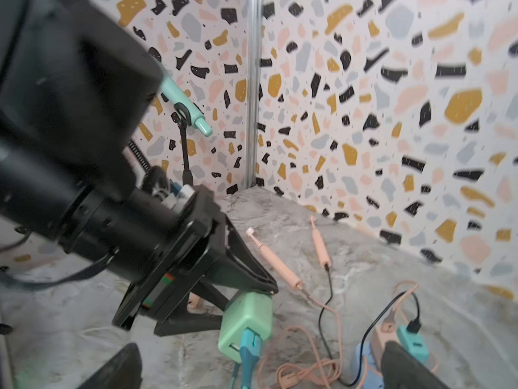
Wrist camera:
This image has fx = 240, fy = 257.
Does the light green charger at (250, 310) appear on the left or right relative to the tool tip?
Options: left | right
left
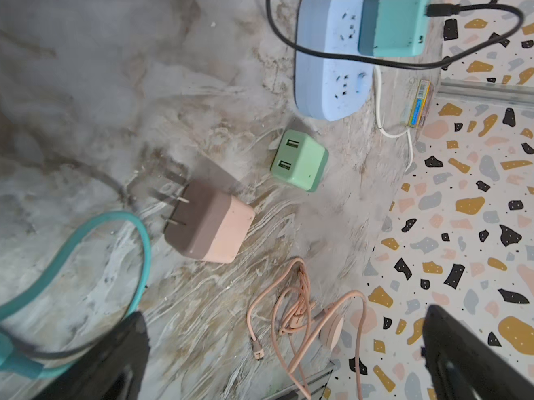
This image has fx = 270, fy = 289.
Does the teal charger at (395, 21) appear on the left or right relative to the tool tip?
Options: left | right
right
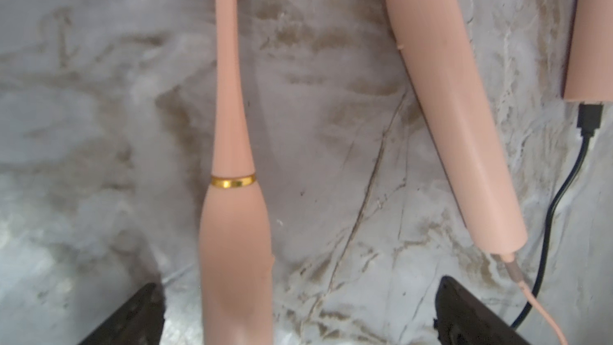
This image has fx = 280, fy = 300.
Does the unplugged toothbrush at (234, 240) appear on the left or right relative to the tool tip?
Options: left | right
left
